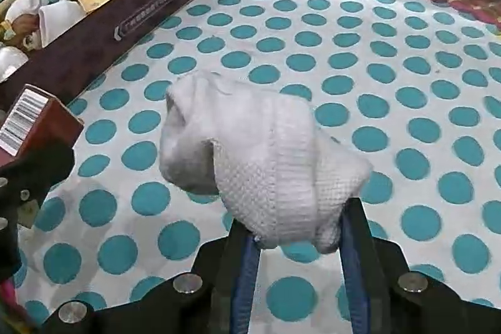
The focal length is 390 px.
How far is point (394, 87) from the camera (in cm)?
28.9
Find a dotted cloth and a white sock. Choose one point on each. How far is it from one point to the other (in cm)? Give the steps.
Dotted cloth: at (425, 125), depth: about 26.1 cm
White sock: at (256, 150), depth: about 10.0 cm
Offset across the image: about 10.0 cm
Depth offset = 26.1 - 10.0 = 16.1 cm
Distance = sqrt(offset across the image^2 + depth offset^2) = sqrt(10.0^2 + 16.1^2) = 19.0 cm
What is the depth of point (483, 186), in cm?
22.1
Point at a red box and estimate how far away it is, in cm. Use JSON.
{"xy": [30, 128], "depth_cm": 14.5}
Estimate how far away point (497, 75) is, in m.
0.305
